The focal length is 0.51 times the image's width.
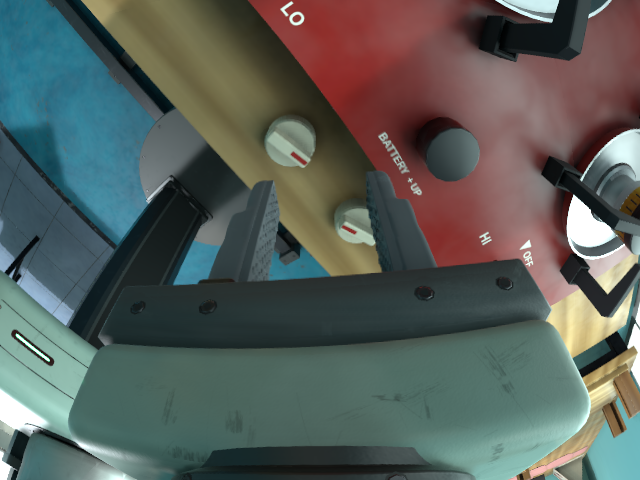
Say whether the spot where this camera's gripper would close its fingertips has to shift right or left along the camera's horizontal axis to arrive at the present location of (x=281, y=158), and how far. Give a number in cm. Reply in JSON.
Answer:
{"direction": "left", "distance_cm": 3.0}

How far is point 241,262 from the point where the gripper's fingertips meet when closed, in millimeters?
69

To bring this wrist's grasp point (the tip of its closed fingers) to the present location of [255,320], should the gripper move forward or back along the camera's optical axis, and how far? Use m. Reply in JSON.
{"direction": "back", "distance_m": 0.093}

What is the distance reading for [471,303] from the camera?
0.218 ft

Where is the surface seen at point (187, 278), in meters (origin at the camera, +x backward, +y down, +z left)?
(-1.322, 0.165, 0.567)

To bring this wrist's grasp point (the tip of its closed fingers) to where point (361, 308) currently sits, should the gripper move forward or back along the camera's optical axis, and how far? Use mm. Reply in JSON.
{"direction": "back", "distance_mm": 93}

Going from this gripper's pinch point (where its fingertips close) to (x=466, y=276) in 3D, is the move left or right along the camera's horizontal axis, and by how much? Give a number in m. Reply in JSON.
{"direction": "right", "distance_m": 0.034}

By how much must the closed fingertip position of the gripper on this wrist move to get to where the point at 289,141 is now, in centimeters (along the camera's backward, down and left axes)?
(-6.1, -4.6, 2.2)

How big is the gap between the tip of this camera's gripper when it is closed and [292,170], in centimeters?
11.1

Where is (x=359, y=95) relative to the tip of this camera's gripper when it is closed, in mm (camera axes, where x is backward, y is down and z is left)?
(-1, -54, -20)

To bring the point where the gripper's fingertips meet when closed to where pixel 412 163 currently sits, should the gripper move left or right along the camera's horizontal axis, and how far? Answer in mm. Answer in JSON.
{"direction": "right", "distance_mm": 54}

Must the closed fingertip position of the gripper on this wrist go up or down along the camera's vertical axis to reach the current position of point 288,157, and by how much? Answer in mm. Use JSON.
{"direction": "up", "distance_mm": 36}

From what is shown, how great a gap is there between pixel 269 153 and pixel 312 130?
0.04 meters

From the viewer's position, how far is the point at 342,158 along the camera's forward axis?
0.26 metres

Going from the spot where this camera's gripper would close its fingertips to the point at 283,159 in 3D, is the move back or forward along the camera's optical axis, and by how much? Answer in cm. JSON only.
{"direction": "forward", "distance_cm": 8.0}

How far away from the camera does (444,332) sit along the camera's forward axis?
2.49 inches

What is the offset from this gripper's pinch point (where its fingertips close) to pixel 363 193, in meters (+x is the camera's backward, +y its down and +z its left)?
(-0.116, -0.016, -0.036)

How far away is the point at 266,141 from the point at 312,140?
34 mm

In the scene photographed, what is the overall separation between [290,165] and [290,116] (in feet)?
0.12

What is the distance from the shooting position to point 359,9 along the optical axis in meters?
0.14
